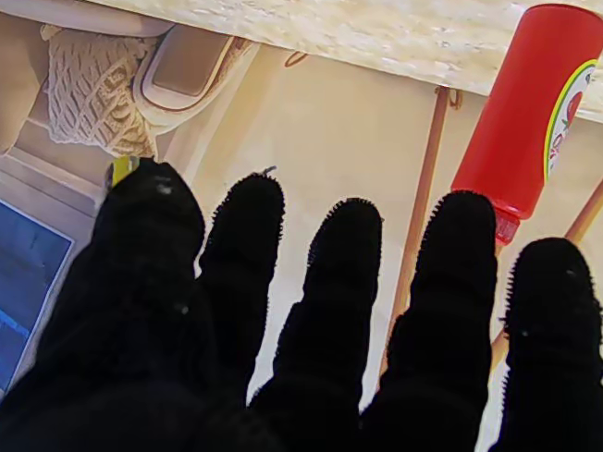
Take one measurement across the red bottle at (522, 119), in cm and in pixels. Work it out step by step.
Physical span ≈ 4.5 cm
Opposite edges: (485, 104), (564, 136)
Apparent span = √((564 - 485)² + (136 - 104)²) = 85 px
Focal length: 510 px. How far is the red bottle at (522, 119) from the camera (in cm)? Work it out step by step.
Depth = focal length × physical span / apparent span = 510 × 4.5 / 85 = 27.0 cm
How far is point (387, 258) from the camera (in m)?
0.514
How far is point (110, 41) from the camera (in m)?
0.694
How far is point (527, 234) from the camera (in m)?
0.465
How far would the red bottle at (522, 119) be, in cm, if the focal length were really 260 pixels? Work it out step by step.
Depth = focal length × physical span / apparent span = 260 × 4.5 / 85 = 13.8 cm
